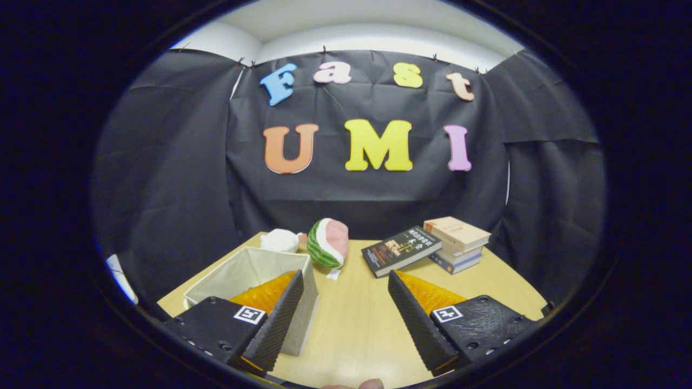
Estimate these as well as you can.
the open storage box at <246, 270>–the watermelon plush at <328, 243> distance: 28.8 cm
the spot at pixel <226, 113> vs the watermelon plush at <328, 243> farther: the spot at pixel <226, 113>
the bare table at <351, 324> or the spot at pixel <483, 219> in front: the bare table at <351, 324>
